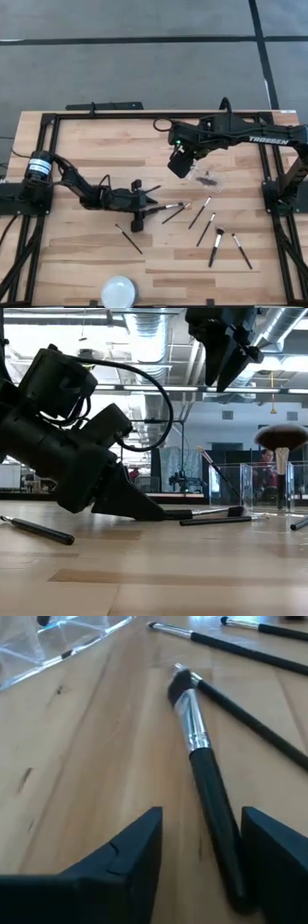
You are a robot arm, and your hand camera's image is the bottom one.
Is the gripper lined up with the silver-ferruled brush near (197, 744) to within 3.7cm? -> yes
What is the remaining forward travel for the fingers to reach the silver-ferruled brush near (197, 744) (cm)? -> The silver-ferruled brush near (197, 744): 2.9cm.
